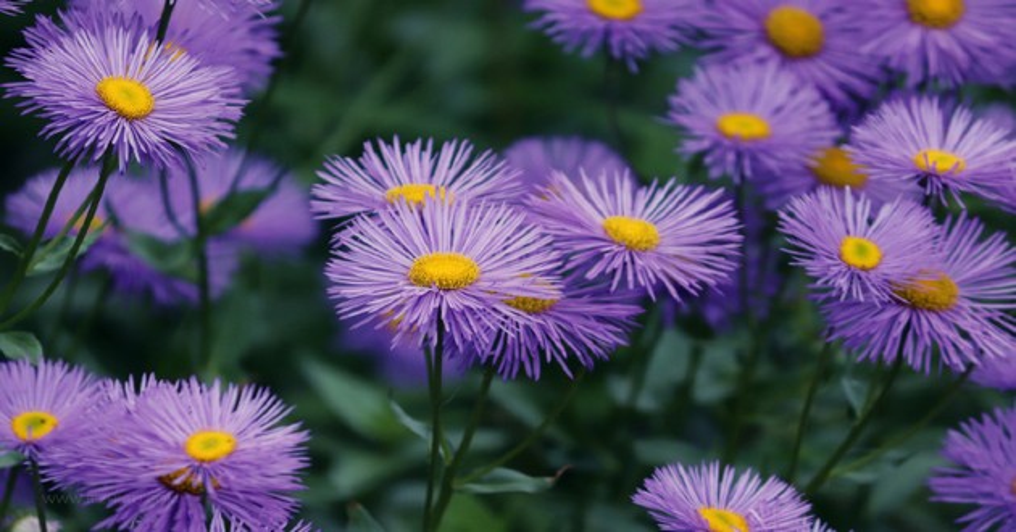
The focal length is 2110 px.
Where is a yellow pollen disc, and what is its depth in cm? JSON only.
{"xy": [444, 271], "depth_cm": 43.2}
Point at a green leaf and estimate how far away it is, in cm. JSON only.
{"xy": [510, 482], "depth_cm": 47.5}
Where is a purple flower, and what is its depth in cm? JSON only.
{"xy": [439, 270], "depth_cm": 43.3}
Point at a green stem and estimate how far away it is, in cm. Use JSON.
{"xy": [808, 408], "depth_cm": 47.7}
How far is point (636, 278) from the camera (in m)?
0.458
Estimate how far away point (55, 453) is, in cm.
42.0
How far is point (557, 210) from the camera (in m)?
0.455
